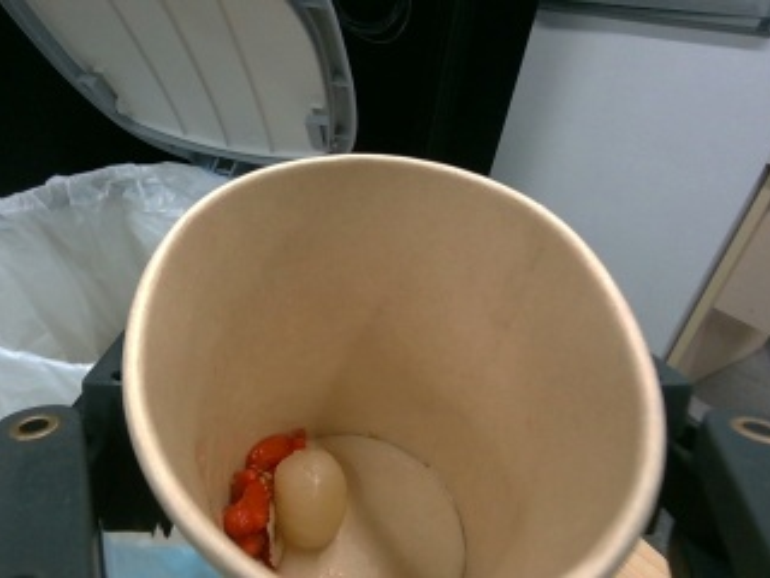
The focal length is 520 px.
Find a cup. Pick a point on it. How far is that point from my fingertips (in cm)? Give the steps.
Where the fingertips would meet: pixel (352, 319), depth: about 11.2 cm
Cup: pixel (393, 372), depth: about 14.4 cm
Ahead = object depth - fingertip depth = 14.4 - 11.2 = 3.2 cm
Right of the fingertips: about 1.4 cm
Down from the fingertips: about 1.6 cm
Total distance = sqrt(ahead^2 + right^2 + down^2) = sqrt(3.2^2 + 1.4^2 + 1.6^2) = 3.8 cm
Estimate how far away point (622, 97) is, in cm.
131.9
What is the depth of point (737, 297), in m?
1.224
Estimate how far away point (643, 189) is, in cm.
132.7
